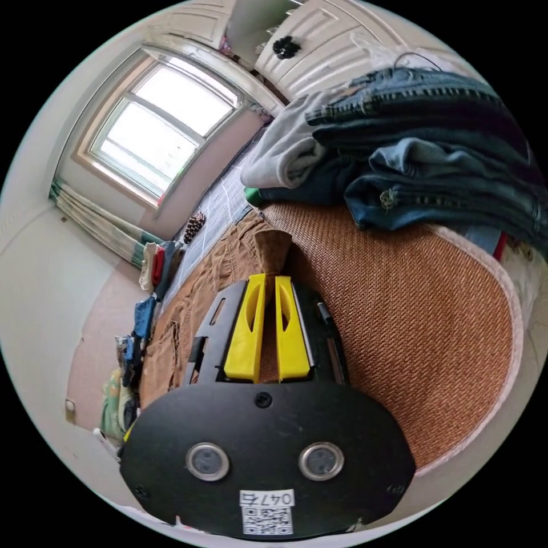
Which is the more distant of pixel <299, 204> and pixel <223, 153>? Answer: Pixel <223, 153>.
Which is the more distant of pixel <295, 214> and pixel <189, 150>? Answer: Pixel <189, 150>.
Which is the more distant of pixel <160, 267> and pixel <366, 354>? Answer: Pixel <160, 267>.
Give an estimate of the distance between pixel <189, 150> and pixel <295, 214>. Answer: Around 304 cm.
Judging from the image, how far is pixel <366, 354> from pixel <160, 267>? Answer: Around 138 cm.
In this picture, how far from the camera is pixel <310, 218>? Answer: Around 35 cm.
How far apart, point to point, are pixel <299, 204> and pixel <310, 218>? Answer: Around 8 cm.
